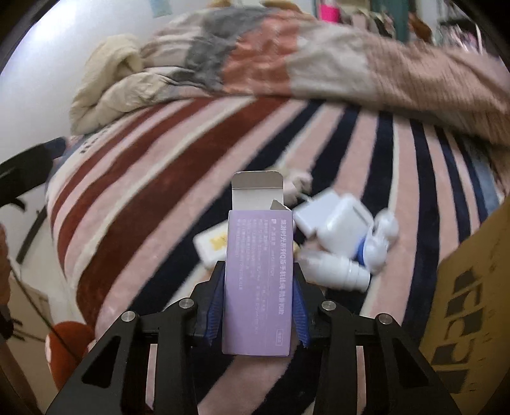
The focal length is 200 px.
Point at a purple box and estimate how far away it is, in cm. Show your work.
Pixel: (257, 307)
Opposite edges: (224, 281), (292, 283)
Size in the image = √((292 − 224)² + (283 − 281)²) = 68 px
Physical size ≈ 3.5 cm
Distance from the camera = focal length × physical size / size in the image = 200 × 3.5 / 68 = 10.3 cm
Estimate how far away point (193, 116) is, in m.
0.326
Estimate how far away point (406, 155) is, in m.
0.207
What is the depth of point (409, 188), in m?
0.174
